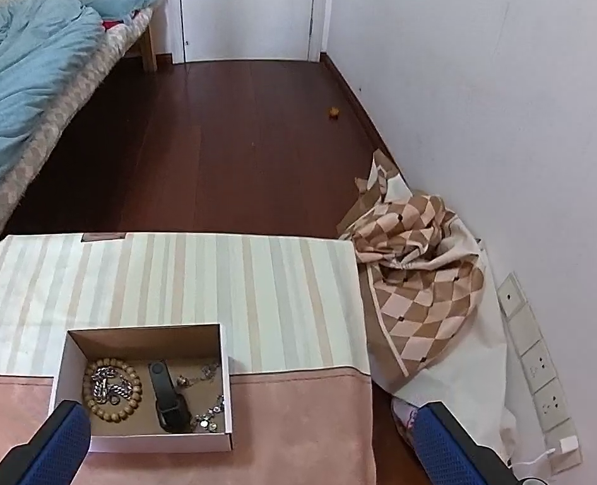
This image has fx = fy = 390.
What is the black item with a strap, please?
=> A wristwatch or fitness band
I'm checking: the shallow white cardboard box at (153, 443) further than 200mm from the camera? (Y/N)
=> Y
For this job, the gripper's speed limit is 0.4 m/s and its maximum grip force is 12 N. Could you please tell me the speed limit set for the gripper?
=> The gripper's speed limit is 0.4 m/s.
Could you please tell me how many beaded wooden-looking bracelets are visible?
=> One bracelet
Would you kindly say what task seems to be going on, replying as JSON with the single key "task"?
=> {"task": "handling or sorting jewellery and accessories in an open box"}
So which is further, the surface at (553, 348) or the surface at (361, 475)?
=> The surface at (553, 348)
